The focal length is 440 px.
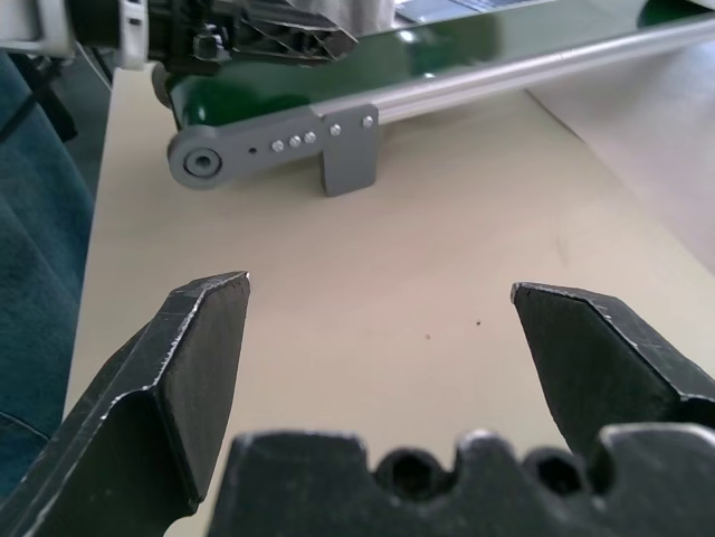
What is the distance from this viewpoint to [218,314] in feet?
0.263

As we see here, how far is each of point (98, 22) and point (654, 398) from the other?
24.3 centimetres

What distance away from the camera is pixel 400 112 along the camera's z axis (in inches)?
11.47

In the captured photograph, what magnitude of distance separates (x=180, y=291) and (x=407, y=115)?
252 millimetres

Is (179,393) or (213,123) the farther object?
(213,123)

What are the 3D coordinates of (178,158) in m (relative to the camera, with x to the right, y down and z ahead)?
(-0.097, -0.061, 0.245)

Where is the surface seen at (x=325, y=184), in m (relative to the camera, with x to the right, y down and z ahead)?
(-0.018, -0.058, 0.305)

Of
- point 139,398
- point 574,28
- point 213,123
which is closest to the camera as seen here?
point 139,398

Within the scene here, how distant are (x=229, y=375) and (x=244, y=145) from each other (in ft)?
0.647

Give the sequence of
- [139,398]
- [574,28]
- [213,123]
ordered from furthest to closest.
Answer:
[574,28] > [213,123] > [139,398]

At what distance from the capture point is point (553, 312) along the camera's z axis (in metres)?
0.086

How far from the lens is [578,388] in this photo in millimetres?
79

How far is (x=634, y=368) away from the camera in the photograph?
2.55 inches

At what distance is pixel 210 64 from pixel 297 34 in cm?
4.8

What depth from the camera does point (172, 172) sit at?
251 millimetres

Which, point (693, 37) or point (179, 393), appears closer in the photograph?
point (179, 393)

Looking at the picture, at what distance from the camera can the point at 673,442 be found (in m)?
0.049

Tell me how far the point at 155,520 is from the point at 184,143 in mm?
216

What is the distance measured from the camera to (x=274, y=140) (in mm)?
264

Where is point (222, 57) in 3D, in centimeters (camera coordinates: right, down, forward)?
(-6.6, -10.7, 22.4)

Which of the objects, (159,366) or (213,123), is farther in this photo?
(213,123)

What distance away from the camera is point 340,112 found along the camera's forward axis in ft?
0.891
